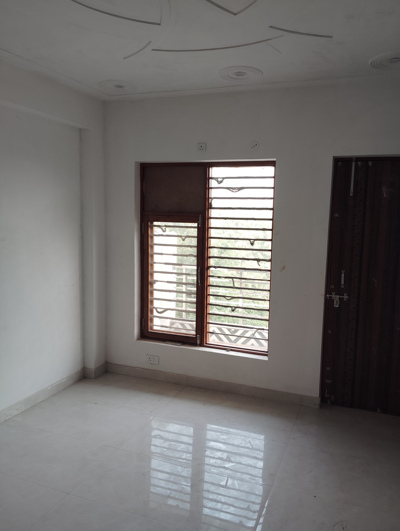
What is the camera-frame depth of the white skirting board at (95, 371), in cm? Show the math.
Opposite edges: (83, 374), (106, 368)
True size across the line of sight ≈ 26.0 cm
Apparent size = √((106 - 83)² + (374 - 368)²) = 24 px
Focal length ≈ 430 px
Distance from the camera = focal length × true size / apparent size = 430 × 26.0 / 24 = 465.8 cm
